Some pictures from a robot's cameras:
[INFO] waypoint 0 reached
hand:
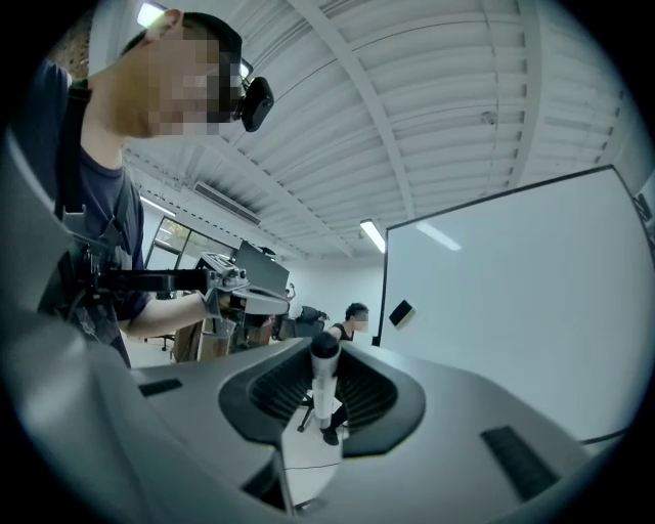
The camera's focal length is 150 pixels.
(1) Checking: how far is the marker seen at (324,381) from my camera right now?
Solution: Approximately 0.09 m
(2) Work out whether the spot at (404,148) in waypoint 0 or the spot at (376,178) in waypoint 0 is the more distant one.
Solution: The spot at (376,178) in waypoint 0
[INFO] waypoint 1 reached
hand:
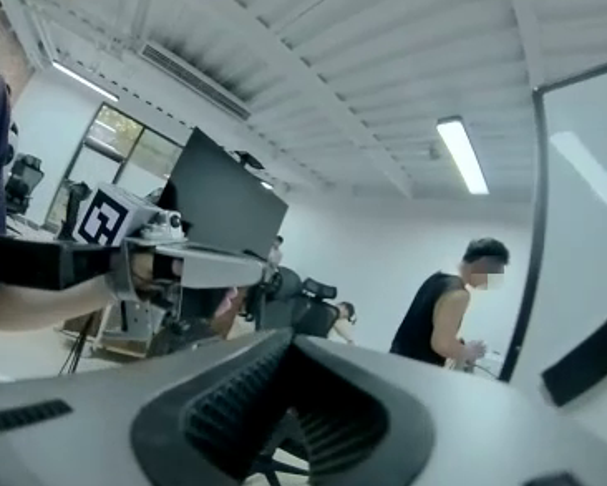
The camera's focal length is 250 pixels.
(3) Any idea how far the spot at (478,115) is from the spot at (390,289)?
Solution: Approximately 2.45 m
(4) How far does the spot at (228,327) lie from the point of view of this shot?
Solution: Approximately 2.12 m
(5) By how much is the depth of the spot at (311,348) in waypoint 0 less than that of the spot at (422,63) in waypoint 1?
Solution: 1.41 m
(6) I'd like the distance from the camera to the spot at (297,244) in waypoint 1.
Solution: Approximately 4.80 m
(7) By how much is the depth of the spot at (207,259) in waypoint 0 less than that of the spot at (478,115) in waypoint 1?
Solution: 1.55 m
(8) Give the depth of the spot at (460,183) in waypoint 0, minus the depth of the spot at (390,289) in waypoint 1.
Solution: -1.91 m
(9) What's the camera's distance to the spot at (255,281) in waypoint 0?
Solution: Approximately 1.59 m
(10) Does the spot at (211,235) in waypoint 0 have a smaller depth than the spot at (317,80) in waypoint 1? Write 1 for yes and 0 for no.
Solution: 0
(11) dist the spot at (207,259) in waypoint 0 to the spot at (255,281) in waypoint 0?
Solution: Approximately 1.49 m
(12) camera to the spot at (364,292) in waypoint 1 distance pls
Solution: Approximately 3.71 m
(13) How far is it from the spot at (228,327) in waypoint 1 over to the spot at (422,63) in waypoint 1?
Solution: Approximately 2.69 m
